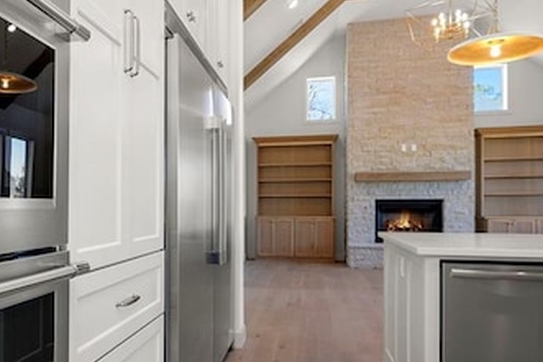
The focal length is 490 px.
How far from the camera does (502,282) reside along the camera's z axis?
218 cm

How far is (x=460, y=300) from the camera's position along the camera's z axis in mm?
2191

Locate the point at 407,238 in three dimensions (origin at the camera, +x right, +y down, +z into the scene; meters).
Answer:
(0.68, 0.31, 2.74)

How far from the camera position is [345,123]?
963 centimetres

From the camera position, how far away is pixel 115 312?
1.38m

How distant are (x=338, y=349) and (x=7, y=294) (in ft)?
10.6

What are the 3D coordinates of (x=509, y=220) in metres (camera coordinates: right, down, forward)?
(3.93, 0.71, 9.37)

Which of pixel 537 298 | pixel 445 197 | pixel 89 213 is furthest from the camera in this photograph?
pixel 445 197

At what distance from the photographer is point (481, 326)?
7.15 ft

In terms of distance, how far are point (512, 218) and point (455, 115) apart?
2.09 m

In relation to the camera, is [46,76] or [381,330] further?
[381,330]

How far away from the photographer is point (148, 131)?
1.68 m

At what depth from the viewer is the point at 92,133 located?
4.06 feet

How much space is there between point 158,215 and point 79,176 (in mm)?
654

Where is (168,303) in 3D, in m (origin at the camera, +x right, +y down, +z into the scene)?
(-0.42, 0.50, 1.92)

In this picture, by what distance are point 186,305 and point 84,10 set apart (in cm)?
128

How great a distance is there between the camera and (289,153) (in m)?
9.93

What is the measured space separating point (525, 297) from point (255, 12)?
4817mm

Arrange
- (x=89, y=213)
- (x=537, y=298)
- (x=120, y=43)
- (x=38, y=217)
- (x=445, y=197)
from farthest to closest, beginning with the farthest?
1. (x=445, y=197)
2. (x=537, y=298)
3. (x=120, y=43)
4. (x=89, y=213)
5. (x=38, y=217)

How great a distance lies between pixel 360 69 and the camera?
29.7 feet

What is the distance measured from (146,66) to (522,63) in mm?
9882

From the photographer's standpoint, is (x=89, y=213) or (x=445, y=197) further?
(x=445, y=197)
